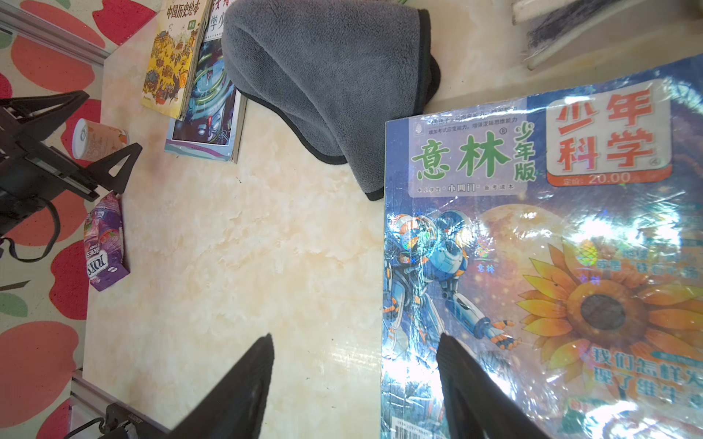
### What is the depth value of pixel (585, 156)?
15.1 cm.

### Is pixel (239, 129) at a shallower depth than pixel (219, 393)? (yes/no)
No.

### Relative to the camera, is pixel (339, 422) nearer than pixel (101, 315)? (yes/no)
Yes.

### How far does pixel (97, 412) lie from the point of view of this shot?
49.9 cm.

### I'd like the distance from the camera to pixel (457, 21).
22.0 cm.

